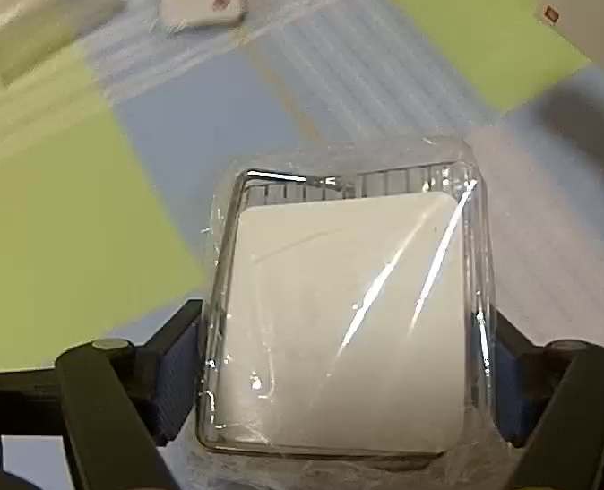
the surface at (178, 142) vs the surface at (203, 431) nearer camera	surface at (203, 431)
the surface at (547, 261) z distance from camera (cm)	26
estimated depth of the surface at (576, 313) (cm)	25
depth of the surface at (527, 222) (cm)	27
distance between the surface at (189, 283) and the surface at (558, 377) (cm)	17
